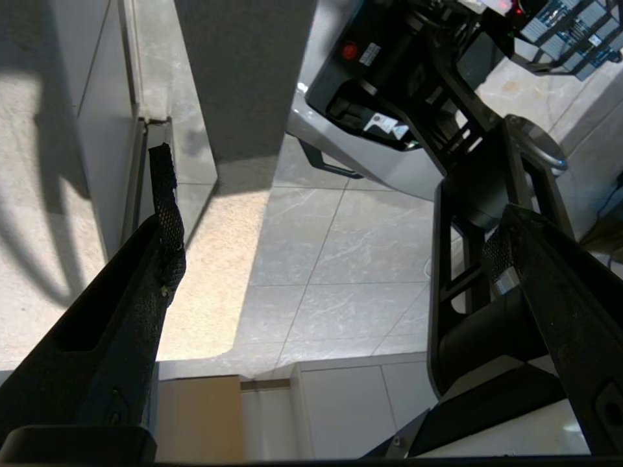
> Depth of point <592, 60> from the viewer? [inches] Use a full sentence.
The z-distance from the camera to point <592, 60> is 29.3 in.
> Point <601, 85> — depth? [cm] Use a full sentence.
From the viewpoint of this photo, point <601, 85> is 117.7 cm away.
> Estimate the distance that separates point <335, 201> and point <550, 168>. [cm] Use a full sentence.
The distance of point <335, 201> from point <550, 168> is about 80.6 cm.
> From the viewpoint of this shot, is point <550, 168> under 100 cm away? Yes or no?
yes
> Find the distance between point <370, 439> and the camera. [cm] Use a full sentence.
The estimated depth of point <370, 439> from the camera is 221.4 cm.
